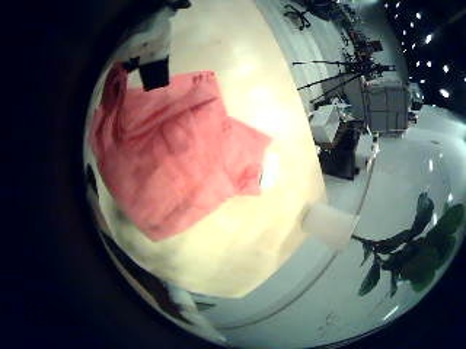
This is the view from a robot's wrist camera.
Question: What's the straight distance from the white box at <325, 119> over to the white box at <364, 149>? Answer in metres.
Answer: 0.513 m

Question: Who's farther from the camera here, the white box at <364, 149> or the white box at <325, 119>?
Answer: the white box at <325, 119>

